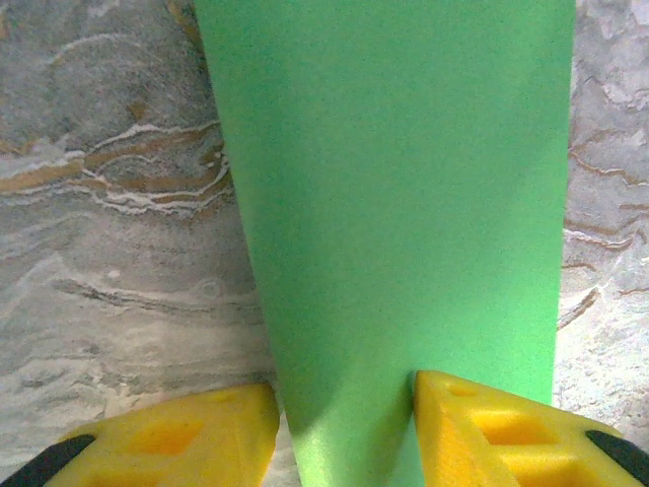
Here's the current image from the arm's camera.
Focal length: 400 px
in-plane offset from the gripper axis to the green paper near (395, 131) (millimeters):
right: 12; up: 57
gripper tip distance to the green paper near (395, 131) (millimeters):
61
